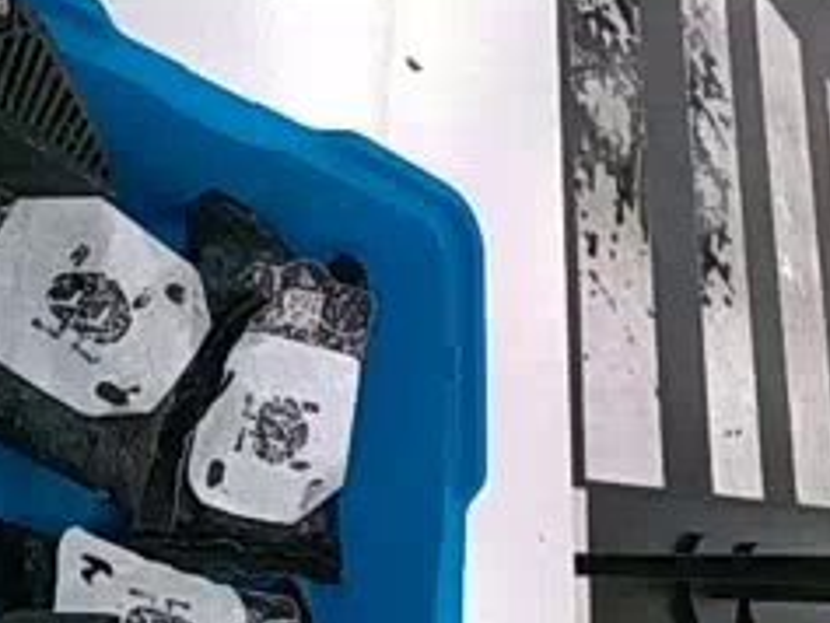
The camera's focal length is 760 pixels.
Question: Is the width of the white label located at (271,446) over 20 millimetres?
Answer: Yes

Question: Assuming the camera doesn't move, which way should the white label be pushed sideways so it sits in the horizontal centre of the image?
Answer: Right

